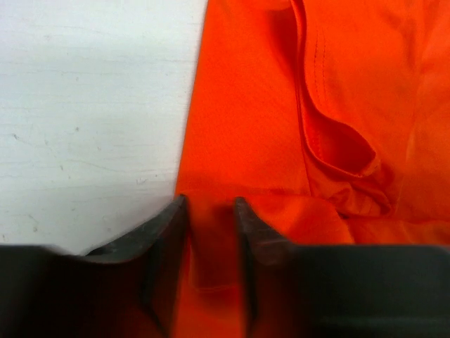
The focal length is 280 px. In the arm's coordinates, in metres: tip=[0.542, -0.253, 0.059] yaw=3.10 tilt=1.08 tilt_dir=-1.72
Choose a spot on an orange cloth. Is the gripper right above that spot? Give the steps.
Orange cloth: pixel (319, 120)
Spot straight below the gripper: (204, 205)
Error right in the image ≈ 0.082 m
Error up in the image ≈ 0.061 m
Image right, in the arm's axes = (cos(yaw), sin(yaw)) = (cos(3.10), sin(3.10)) = (-0.999, 0.042)
Image up, in the arm's axes = (-sin(yaw), cos(yaw)) = (-0.042, -0.999)
Move = error right × image right + error up × image up = 0.082 × (-0.999, 0.042) + 0.061 × (-0.042, -0.999) = (-0.084, -0.057) m
Goal = tip + move = (0.542, -0.253) + (-0.084, -0.057) = (0.458, -0.310) m
Distance to move = √((-0.084)² + (-0.057)²) = 0.102 m
Lined up (within 0.02 m)? 0.102 ≥ 0.02, so no
